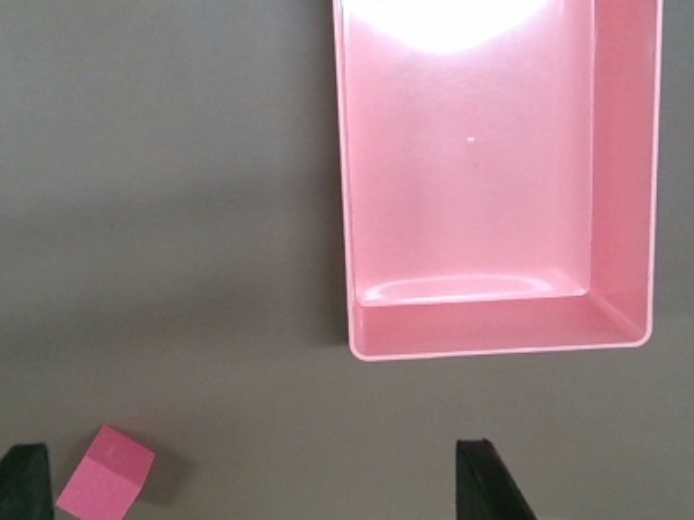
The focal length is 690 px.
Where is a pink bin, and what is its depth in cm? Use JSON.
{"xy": [499, 56], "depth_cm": 60.3}
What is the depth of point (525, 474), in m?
0.681
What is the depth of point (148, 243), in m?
0.644
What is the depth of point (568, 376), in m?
0.659
